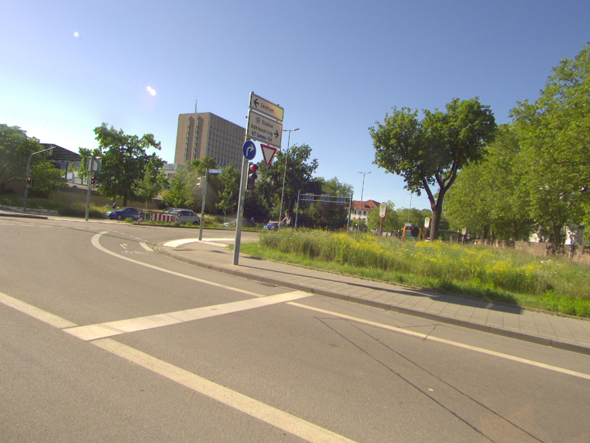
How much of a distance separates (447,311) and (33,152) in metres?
43.9

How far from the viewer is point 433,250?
16.4 meters

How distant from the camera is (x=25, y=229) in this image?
49.9ft

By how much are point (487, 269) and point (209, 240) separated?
12839mm

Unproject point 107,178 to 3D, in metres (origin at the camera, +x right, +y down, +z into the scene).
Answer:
(-24.80, -5.46, 49.59)

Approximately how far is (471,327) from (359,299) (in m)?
2.39

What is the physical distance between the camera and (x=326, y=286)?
10.2m

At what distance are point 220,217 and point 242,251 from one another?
53.2 metres

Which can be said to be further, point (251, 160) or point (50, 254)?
point (251, 160)

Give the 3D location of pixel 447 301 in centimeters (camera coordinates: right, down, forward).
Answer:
(387, 197, 984)

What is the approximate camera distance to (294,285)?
9.93m

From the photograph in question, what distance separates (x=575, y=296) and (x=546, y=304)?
174 cm

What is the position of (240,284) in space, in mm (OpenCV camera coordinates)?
(-1398, 1539, 9643)

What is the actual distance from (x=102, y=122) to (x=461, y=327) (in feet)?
173

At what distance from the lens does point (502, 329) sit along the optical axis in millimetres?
7688

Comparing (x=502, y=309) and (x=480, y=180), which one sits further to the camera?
(x=480, y=180)

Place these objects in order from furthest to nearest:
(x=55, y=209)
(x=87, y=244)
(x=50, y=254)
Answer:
1. (x=55, y=209)
2. (x=87, y=244)
3. (x=50, y=254)

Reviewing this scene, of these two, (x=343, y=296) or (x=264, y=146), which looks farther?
(x=264, y=146)

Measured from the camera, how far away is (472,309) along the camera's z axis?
9343 mm

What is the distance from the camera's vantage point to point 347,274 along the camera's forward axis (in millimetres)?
12506

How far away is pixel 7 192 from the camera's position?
47.4 meters

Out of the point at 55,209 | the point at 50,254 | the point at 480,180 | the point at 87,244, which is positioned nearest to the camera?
the point at 50,254

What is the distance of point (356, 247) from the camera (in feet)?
46.2
